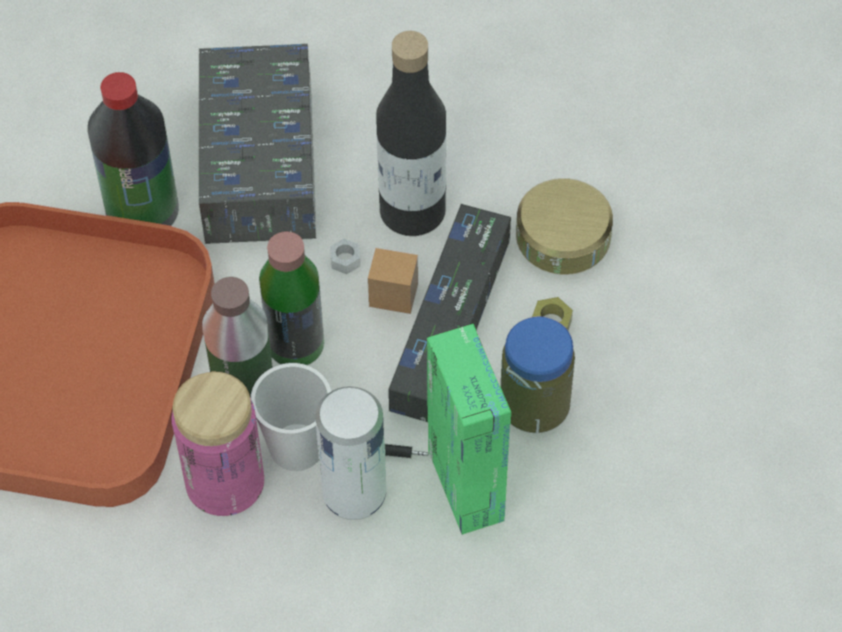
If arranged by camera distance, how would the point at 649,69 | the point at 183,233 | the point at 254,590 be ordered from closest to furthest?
the point at 254,590 → the point at 183,233 → the point at 649,69

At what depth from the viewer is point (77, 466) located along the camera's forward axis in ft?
6.033

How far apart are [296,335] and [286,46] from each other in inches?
11.83

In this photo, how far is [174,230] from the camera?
1.928 m

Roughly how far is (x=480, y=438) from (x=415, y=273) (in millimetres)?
264

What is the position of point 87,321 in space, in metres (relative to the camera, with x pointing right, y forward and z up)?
(-0.290, 1.915, -0.005)

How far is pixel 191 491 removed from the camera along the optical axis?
5.894 ft

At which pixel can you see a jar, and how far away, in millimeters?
[217,443], 1712 millimeters

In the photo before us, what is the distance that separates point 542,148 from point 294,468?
39.7 centimetres

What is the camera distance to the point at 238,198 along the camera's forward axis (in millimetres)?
1909

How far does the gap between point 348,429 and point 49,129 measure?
50.4cm

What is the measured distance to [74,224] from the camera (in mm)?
1951

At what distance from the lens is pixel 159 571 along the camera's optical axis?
1.790 meters

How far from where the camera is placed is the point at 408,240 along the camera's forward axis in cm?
196.2

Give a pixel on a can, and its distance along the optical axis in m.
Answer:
(352,452), 1.713 m

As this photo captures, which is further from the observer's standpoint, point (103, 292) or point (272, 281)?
point (103, 292)

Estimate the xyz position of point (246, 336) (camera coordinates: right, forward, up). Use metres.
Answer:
(-0.140, 1.769, -0.017)

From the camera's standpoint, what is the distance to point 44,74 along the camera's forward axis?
2064 millimetres

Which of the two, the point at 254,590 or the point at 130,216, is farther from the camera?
the point at 130,216
